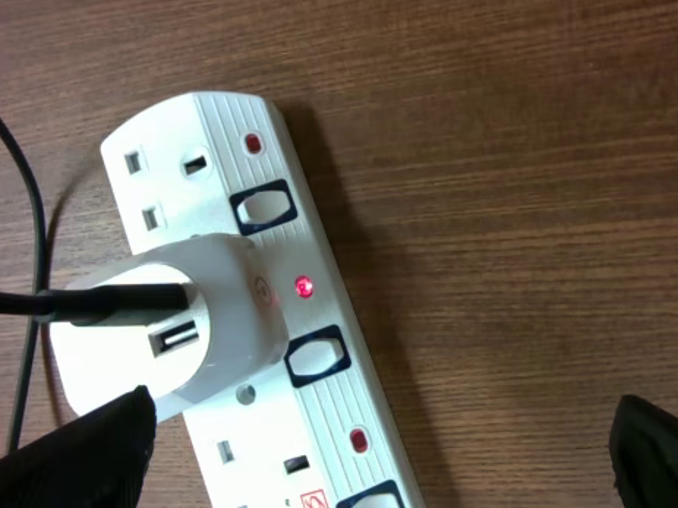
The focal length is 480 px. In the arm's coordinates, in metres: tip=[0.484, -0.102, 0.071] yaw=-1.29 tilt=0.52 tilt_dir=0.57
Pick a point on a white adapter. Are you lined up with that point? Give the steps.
White adapter: pixel (170, 340)
Where the gripper would land: (420, 353)
Offset right in the picture ≈ -0.063 m
Offset up in the picture ≈ 0.010 m
Picture right, in the arm's axes = (cos(yaw), sin(yaw)) = (cos(-1.29), sin(-1.29)) = (0.277, -0.961)
Picture up, in the arm's axes = (-sin(yaw), cos(yaw)) = (0.961, 0.277)
Move = offset right · picture right + offset up · picture up = -0.063 · (0.277, -0.961) + 0.010 · (0.961, 0.277) = (-0.008, 0.063) m
Target = tip + move = (0.484, -0.102) + (-0.008, 0.063) = (0.476, -0.039) m
Distance to move = √((-0.008)² + 0.063²) = 0.064 m
Lined up (within 0.02 m)? 0.064 ≥ 0.02, so no
